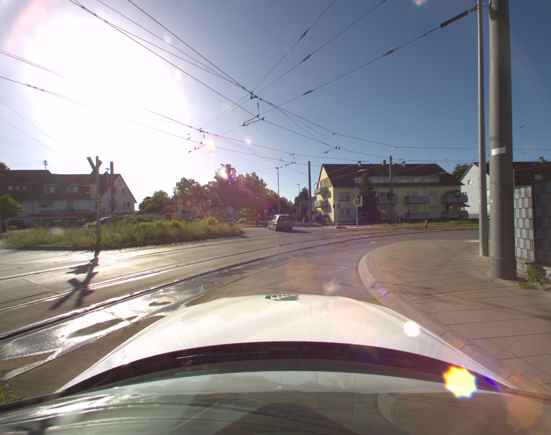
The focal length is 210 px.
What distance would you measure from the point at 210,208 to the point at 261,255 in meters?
58.5

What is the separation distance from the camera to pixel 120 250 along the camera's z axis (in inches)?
379

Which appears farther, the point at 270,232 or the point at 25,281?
the point at 270,232

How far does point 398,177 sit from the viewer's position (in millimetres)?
37484

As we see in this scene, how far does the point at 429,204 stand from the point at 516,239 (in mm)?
40443

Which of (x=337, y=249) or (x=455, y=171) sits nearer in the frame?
(x=337, y=249)

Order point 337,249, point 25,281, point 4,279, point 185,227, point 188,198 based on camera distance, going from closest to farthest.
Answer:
point 25,281 → point 4,279 → point 337,249 → point 185,227 → point 188,198

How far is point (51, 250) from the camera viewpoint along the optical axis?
31.2 ft

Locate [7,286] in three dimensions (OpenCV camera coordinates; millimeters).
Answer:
(-6292, 1602, 4764)

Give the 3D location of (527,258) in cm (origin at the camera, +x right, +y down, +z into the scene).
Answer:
(476, 80, 395)

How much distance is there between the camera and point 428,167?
42.2 m

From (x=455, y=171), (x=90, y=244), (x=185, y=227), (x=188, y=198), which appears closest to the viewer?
(x=90, y=244)

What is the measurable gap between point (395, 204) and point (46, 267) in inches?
1648

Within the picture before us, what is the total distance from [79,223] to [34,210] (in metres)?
11.6

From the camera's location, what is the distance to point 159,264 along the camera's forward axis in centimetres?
684

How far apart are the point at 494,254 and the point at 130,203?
54656 mm

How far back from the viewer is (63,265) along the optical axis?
268 inches

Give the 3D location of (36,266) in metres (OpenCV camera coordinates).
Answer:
(-7.94, 1.61, 6.74)

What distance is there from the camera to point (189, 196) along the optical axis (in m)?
48.0

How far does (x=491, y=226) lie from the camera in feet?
13.3

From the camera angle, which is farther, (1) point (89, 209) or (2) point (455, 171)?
(2) point (455, 171)

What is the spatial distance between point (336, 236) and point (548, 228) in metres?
10.8

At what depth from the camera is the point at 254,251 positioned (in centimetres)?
868
